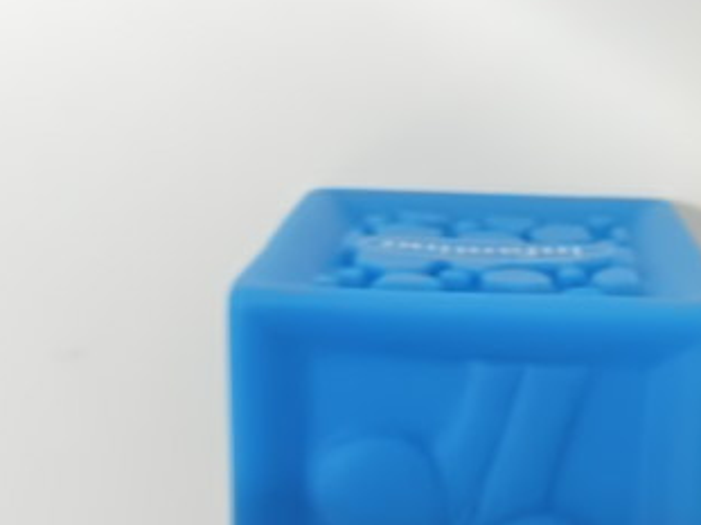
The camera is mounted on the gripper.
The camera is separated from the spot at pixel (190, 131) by 17.0 cm.
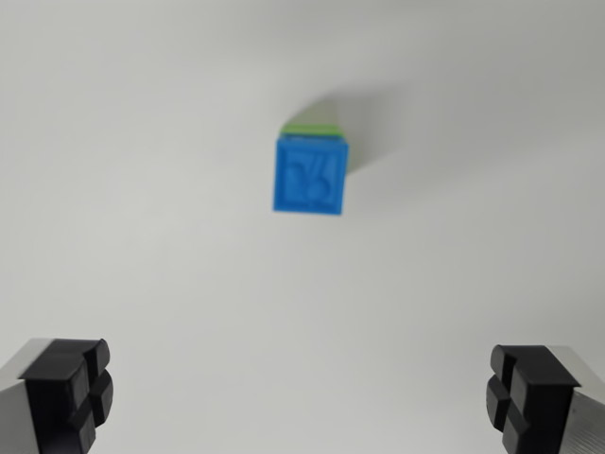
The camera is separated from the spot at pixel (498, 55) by 43.2 cm.
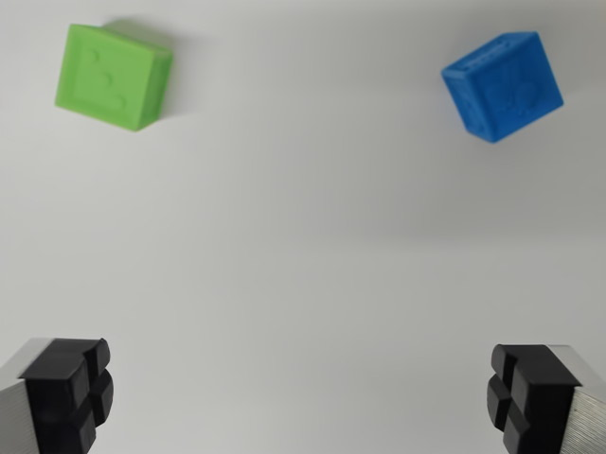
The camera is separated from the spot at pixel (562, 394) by 9.0 cm.
